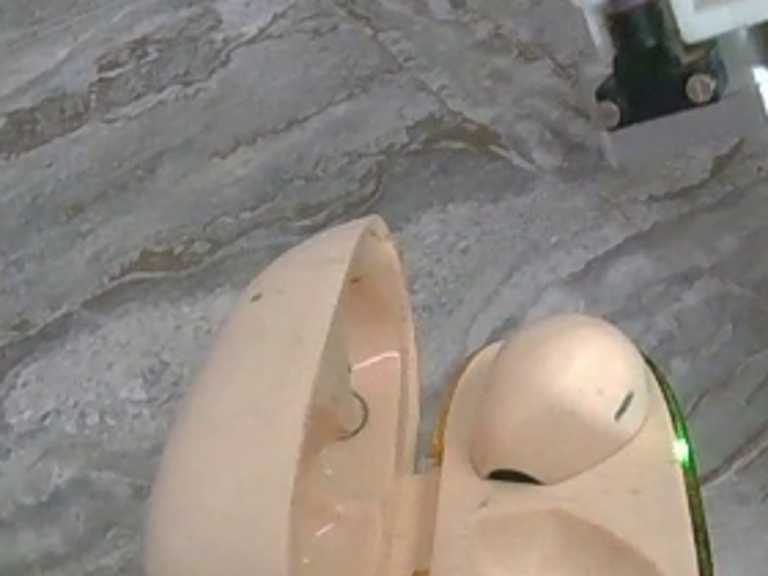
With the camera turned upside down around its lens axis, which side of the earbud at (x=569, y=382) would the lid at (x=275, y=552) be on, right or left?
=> right
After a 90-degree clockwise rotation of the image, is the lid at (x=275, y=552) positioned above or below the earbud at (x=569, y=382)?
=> above
